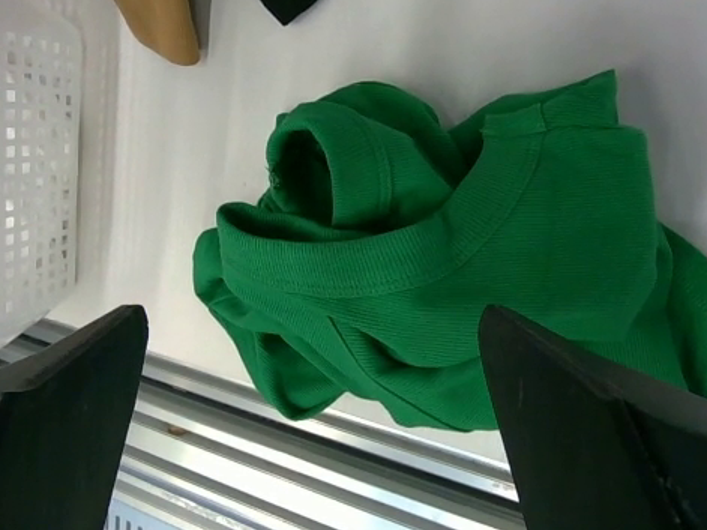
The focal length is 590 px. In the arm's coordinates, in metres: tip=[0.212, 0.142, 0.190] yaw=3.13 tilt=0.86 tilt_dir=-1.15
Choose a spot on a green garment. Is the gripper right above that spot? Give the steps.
Green garment: at (461, 265)
Where the gripper would land: (408, 270)
Gap right in the image ≈ 0.018 m
Gap up in the image ≈ 0.001 m
Image right, in the arm's axes = (cos(yaw), sin(yaw)) = (cos(3.13), sin(3.13)) = (-1.000, 0.012)
Image up, in the arm's axes = (-sin(yaw), cos(yaw)) = (-0.012, -1.000)
Move = gap right * image right + gap up * image up = 0.018 * (-1.000, 0.012) + 0.001 * (-0.012, -1.000) = (-0.018, -0.001) m
Target = tip + move = (0.212, 0.142) + (-0.018, -0.001) = (0.194, 0.141) m
Length of the move = sqrt((-0.018)^2 + (-0.001)^2) = 0.018 m
Lined up (within 0.02 m)? 0.018 < 0.02, so yes
